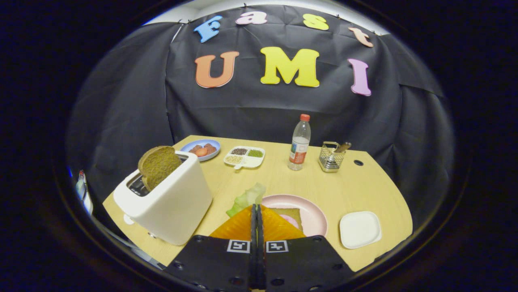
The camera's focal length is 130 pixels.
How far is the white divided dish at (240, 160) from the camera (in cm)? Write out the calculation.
Physical span ≈ 16.2 cm
Opposite edges: (224, 157), (264, 157)
Span in pixels = 264 - 224 = 40 px
Depth = focal length · physical span / span in pixels = 130 · 16.2 / 40 = 52.6 cm
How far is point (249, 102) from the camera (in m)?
0.74
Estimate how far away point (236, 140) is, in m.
0.73
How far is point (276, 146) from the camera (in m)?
0.67
